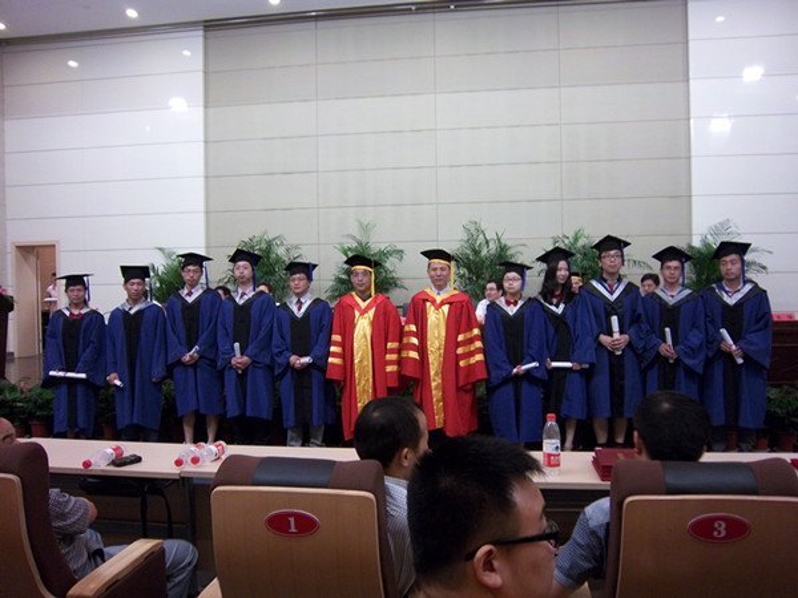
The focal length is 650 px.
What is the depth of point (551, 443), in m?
2.45
